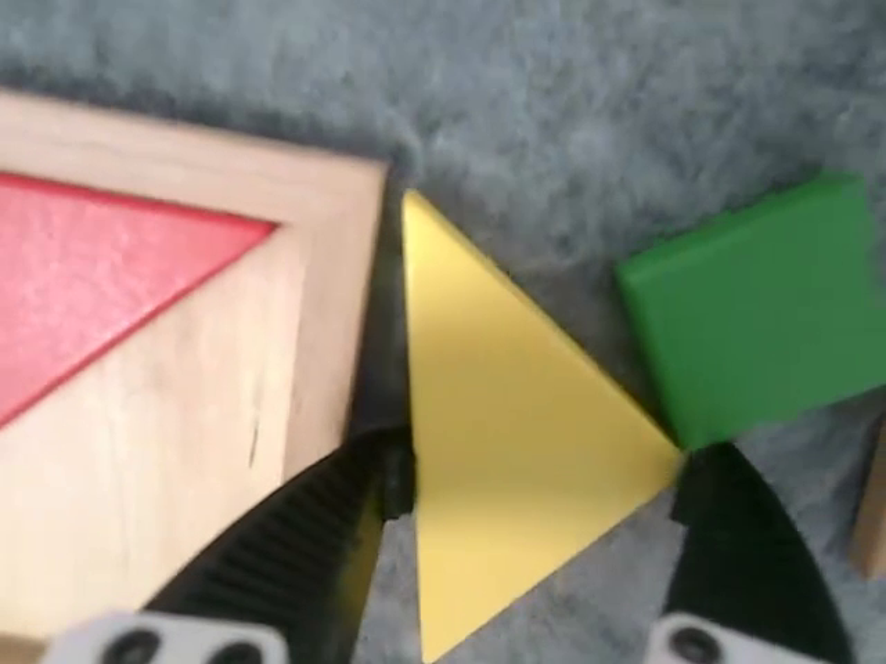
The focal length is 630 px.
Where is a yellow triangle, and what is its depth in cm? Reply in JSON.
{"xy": [512, 458], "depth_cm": 11.1}
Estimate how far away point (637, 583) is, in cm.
13.0
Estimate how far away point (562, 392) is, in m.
0.105
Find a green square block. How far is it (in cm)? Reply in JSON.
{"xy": [762, 318], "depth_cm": 9.9}
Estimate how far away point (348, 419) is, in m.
0.110
